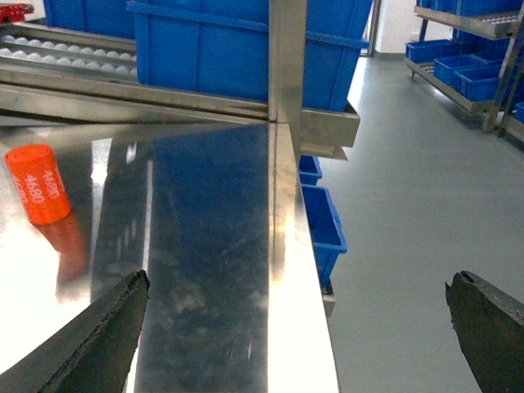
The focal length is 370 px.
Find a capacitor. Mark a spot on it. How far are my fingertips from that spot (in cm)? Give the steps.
Where the fingertips would meet: at (295, 281), depth ≈ 10.1 cm
Capacitor: at (39, 184), depth ≈ 41.1 cm
Forward = object depth − fingertip depth = 41.1 − 10.1 = 31.0 cm
Right of the fingertips ≈ -25.7 cm
Down from the fingertips ≈ -3.7 cm
Total distance = √(forward² + right² + down²) = √(31.0² + (-25.7)² + (-3.7)²) = 40.4 cm
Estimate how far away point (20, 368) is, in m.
0.069
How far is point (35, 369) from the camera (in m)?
0.068
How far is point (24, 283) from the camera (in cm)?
35.2
